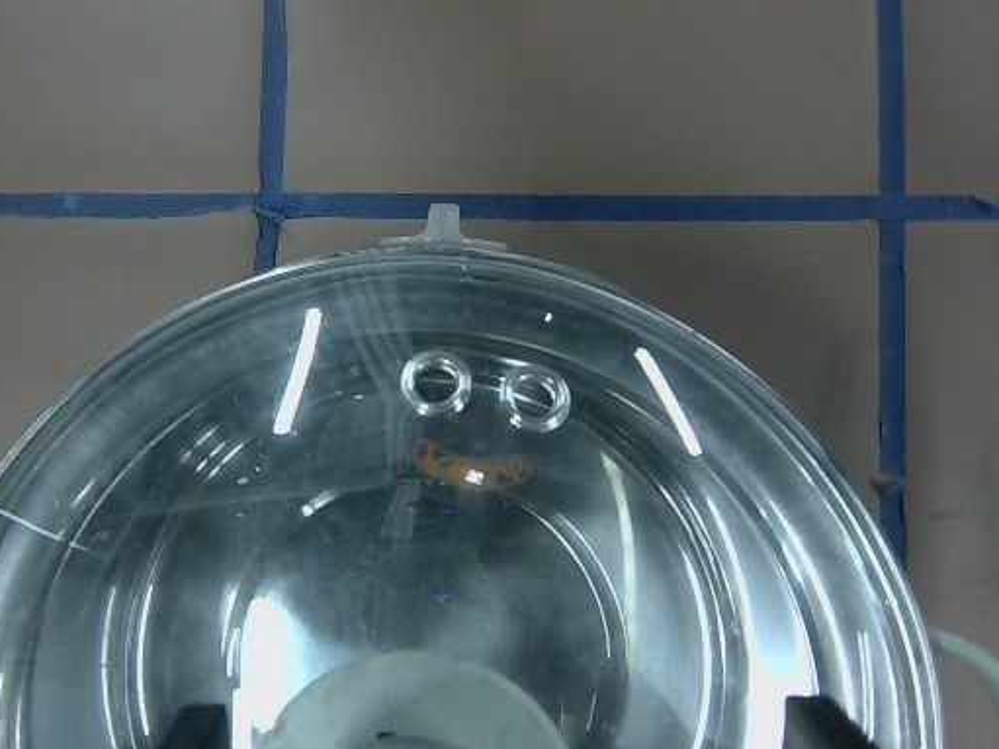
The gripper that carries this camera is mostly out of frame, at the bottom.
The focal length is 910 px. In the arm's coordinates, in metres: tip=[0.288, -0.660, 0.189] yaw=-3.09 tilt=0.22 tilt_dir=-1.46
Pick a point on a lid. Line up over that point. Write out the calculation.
Lid: at (313, 538)
Spot straight below the gripper: (494, 694)
Offset right in the picture ≈ -0.054 m
Offset up in the picture ≈ 0.026 m
Picture right, in the arm's axes = (cos(yaw), sin(yaw)) = (cos(-3.09), sin(-3.09)) = (-0.999, -0.052)
Picture up, in the arm's axes = (-sin(yaw), cos(yaw)) = (0.052, -0.999)
Move = offset right · picture right + offset up · picture up = -0.054 · (-0.999, -0.052) + 0.026 · (0.052, -0.999) = (0.055, -0.023) m
New position = tip + move = (0.288, -0.660) + (0.055, -0.023) = (0.343, -0.683) m
Length of the move = √(0.055² + (-0.023)²) = 0.060 m
Lined up before moving (within 0.02 m)? 0.060 ≥ 0.02, so no
